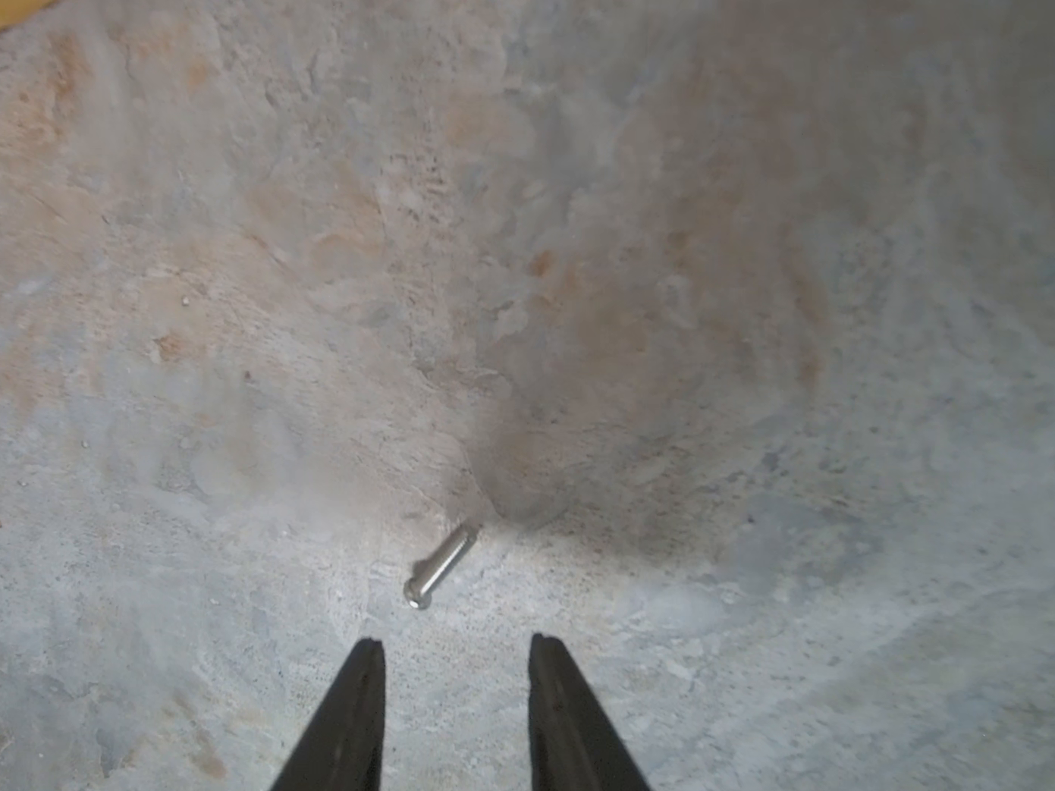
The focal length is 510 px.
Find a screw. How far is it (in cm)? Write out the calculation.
Location: (430, 572)
Endpoints: (408, 603), (467, 522)
Span in the image = sqrt((467 - 408)**2 + (603 - 522)**2) = 100 px
Real span ~ 2.6 cm
Distance from the camera = focal length * real span / span in the image = 510 * 2.6 / 100 = 13.3 cm
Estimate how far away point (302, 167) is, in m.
0.112
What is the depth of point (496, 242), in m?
0.107
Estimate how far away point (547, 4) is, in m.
0.095
